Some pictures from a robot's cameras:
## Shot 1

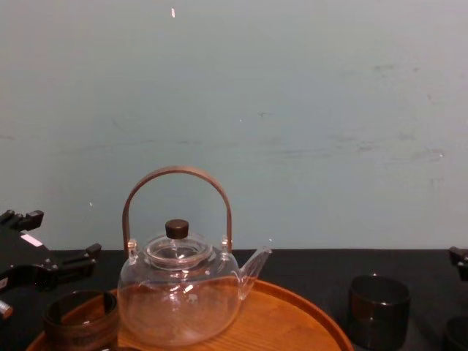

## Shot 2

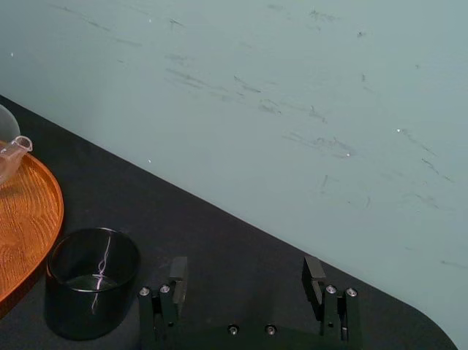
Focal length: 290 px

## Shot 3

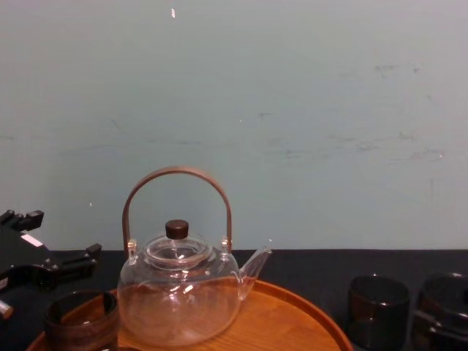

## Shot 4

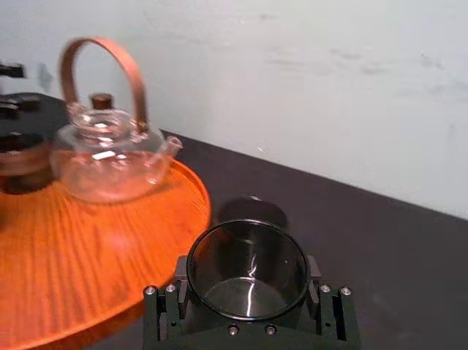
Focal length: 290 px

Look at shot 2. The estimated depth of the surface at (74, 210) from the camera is 33.1 centimetres.
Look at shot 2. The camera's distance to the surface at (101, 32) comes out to 41.7 centimetres.
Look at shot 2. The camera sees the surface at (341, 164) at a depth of 37.6 centimetres.
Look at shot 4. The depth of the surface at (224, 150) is 52.8 centimetres.
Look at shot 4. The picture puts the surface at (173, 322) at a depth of 14.1 centimetres.
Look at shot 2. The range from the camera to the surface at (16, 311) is 22.0 centimetres.
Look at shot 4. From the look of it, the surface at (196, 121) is 55.6 centimetres from the camera.
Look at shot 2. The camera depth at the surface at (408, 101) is 33.0 centimetres.
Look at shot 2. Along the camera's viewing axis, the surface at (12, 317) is 21.6 centimetres out.
